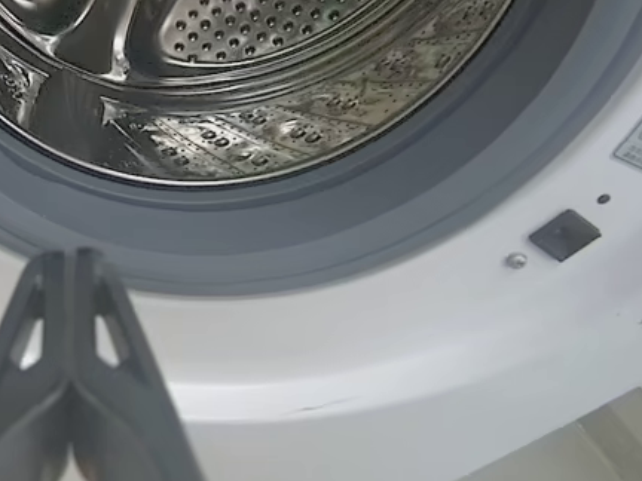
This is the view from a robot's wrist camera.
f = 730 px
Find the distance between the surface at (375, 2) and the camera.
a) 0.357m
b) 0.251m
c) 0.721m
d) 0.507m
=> c)
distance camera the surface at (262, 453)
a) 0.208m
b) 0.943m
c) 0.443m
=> c)
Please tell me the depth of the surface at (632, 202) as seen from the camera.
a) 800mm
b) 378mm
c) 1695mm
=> b)
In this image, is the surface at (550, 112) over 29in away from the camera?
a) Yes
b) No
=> b)
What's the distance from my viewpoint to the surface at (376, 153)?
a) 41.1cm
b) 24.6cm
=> a)
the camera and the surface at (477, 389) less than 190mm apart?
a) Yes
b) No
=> b)
